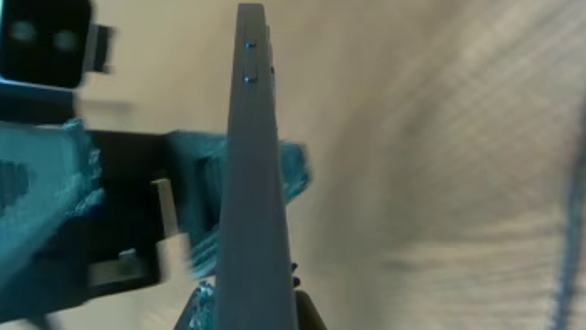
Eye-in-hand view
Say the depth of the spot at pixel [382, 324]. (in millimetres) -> Approximately 394 millimetres.
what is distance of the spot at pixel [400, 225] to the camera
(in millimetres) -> The spot at pixel [400, 225] sits about 376 millimetres away.
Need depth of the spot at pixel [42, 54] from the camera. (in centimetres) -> I'd say 21.0 centimetres.
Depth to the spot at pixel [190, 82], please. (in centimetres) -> I'd say 74.2 centimetres.
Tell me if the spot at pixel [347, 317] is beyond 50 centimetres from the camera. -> no
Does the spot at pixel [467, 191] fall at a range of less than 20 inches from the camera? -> yes
